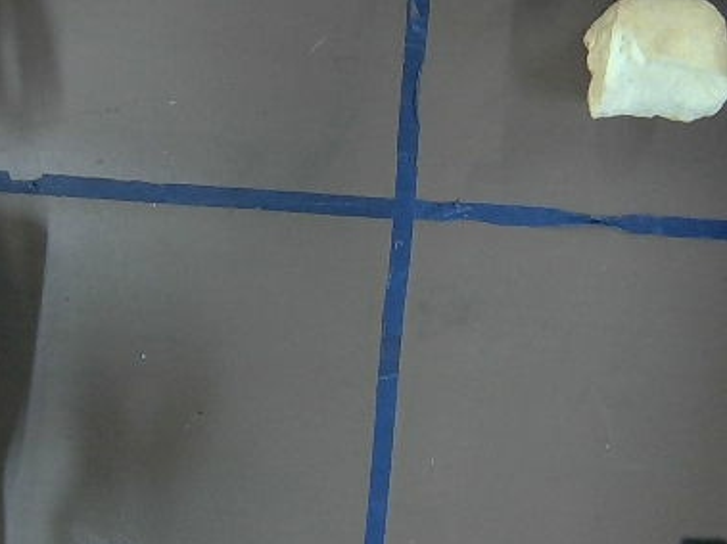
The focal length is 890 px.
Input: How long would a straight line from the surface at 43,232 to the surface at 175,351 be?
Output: The distance is about 8.6 centimeters.
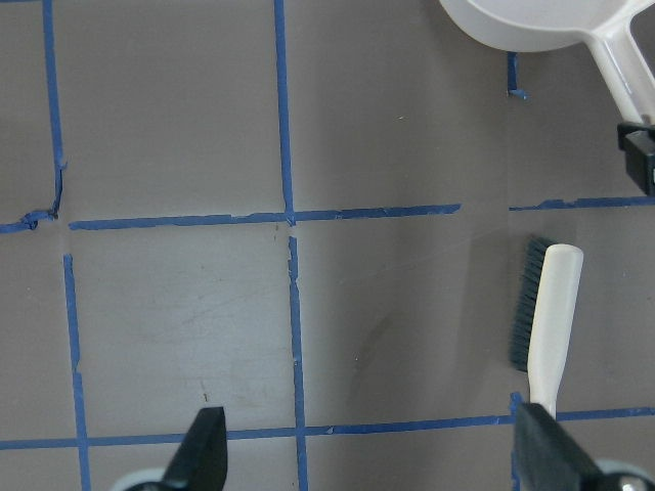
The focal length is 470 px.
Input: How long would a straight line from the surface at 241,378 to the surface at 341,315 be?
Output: The distance is about 13.0 centimeters.
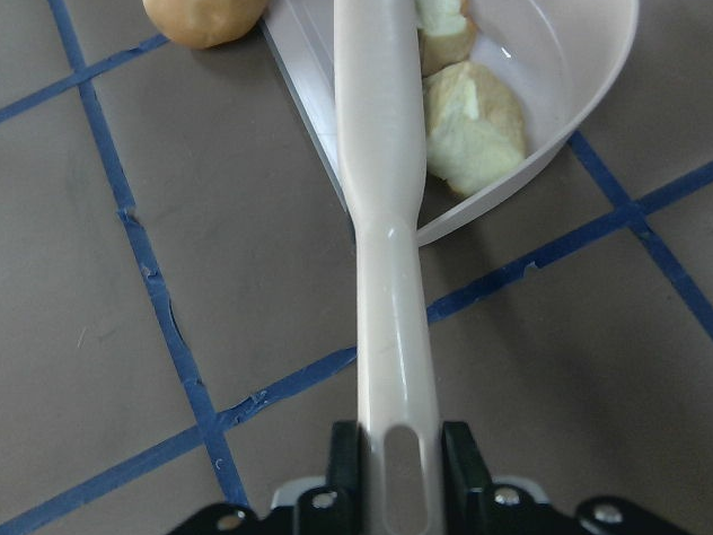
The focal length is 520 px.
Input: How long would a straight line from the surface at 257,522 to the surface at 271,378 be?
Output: The distance is about 15.7 centimeters.
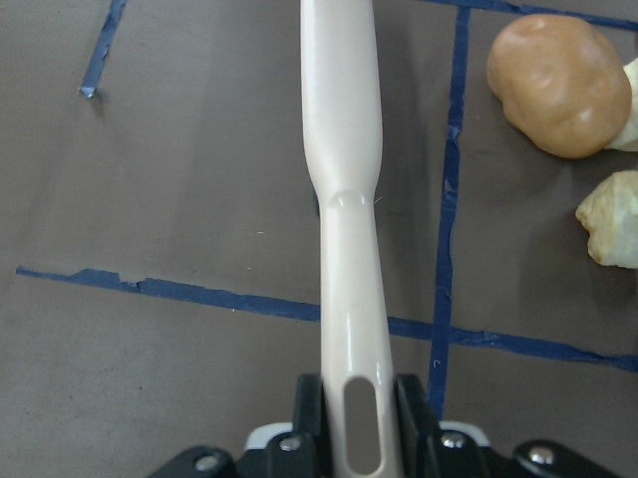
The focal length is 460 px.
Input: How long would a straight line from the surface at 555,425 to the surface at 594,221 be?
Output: The distance is about 11.7 centimeters.
